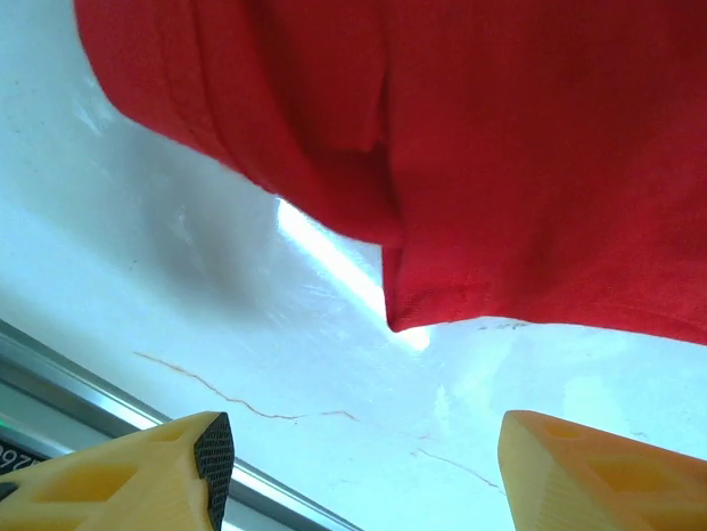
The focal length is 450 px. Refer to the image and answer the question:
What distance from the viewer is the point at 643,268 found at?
0.098 metres

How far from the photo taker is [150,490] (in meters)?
0.062

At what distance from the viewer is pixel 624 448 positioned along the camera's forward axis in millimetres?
71

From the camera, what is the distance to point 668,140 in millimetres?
82

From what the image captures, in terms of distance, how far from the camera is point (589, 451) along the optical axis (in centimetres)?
7.1

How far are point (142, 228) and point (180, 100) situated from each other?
34 millimetres

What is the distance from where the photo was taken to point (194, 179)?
0.298ft

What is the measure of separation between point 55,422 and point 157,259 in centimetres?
8.3

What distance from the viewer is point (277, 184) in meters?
0.083

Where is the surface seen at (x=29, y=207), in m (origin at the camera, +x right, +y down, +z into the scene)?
(-0.069, -0.012, 0.094)

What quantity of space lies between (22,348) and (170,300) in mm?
48

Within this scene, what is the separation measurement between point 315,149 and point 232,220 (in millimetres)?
26

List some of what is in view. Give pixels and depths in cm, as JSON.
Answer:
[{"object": "sleeve", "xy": [254, 131], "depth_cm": 7.7}]

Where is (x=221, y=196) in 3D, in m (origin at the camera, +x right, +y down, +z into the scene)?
(-0.027, -0.014, 0.093)

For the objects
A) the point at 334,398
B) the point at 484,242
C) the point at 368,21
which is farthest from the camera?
the point at 334,398

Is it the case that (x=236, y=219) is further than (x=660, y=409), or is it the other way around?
(x=660, y=409)

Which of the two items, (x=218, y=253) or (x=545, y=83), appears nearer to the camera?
(x=545, y=83)

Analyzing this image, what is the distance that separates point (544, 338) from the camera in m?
0.117
